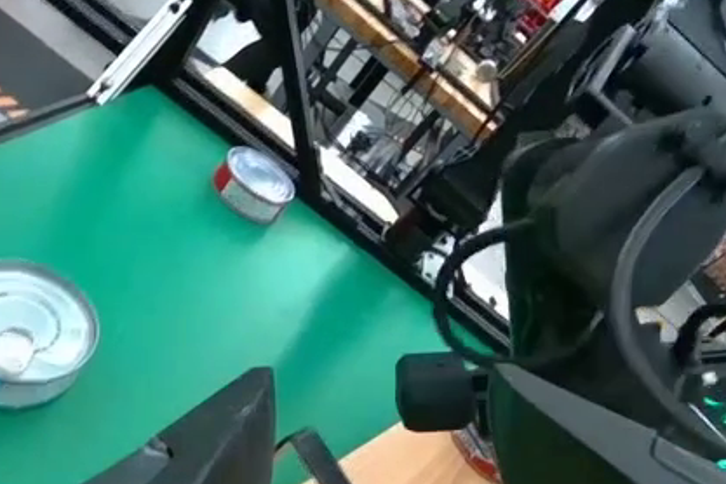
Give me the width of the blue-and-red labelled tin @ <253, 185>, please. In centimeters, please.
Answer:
7.6 cm
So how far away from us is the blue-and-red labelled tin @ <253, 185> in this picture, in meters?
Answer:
0.581 m
